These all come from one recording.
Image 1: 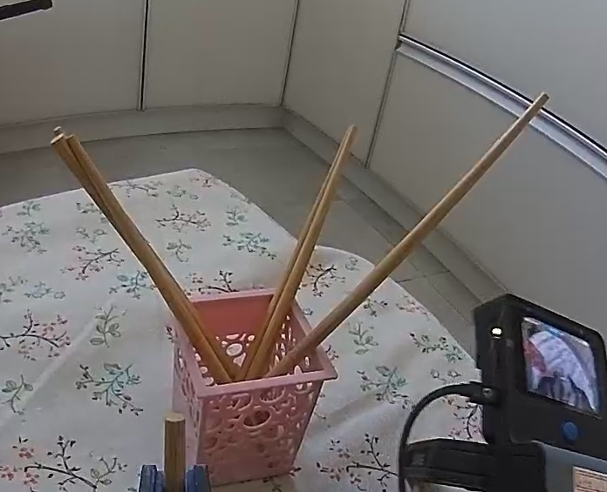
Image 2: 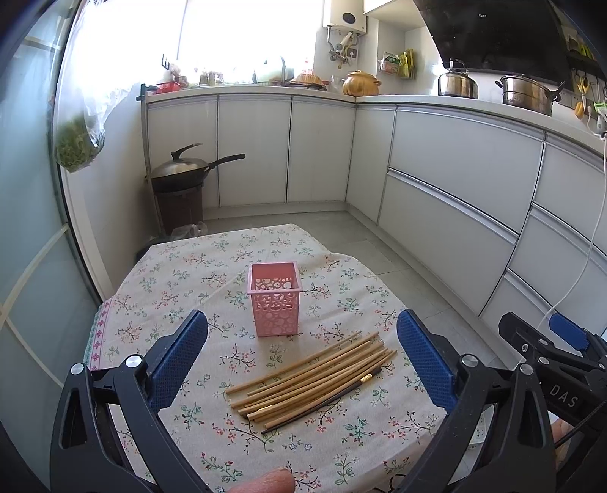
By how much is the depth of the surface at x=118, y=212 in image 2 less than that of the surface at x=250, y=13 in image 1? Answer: 60.3 centimetres
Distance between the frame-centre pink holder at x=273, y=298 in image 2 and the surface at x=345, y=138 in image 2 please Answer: 129.3 centimetres
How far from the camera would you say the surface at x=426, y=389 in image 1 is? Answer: 44.1 centimetres
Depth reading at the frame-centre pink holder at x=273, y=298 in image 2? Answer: 32.9 centimetres
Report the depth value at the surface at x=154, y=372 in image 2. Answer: 6.2 centimetres
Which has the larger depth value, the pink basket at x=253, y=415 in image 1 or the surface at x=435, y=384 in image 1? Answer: The surface at x=435, y=384 in image 1
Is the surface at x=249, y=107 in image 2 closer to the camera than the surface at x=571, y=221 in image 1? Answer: No
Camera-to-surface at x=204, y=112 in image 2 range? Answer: 101.7 centimetres
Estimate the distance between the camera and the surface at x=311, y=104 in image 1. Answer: 141.5 centimetres
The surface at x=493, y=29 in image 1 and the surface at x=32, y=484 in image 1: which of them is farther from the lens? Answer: The surface at x=493, y=29 in image 1
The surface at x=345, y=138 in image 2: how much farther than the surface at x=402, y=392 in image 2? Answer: 105.5 centimetres
